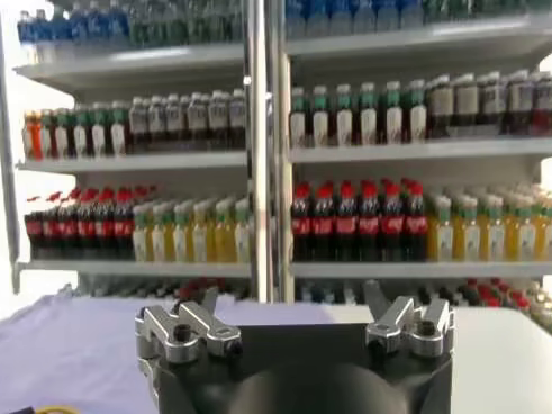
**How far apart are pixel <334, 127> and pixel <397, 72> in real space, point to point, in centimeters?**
about 26.1 centimeters

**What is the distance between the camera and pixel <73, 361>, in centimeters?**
about 38.9 centimeters

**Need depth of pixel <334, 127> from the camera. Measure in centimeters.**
about 75.3 centimeters

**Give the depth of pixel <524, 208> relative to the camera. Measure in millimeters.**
about 720 millimeters

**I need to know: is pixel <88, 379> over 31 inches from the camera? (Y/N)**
N

